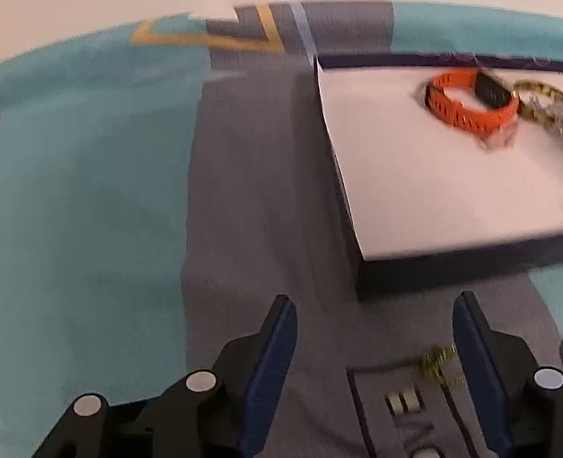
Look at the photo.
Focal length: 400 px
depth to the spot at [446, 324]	16.2 centimeters
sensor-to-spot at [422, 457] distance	12.7 centimeters
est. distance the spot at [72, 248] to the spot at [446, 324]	19.9 centimeters
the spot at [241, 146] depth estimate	25.3 centimeters
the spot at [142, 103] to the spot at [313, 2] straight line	17.3 centimeters
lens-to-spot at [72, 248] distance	20.8 centimeters
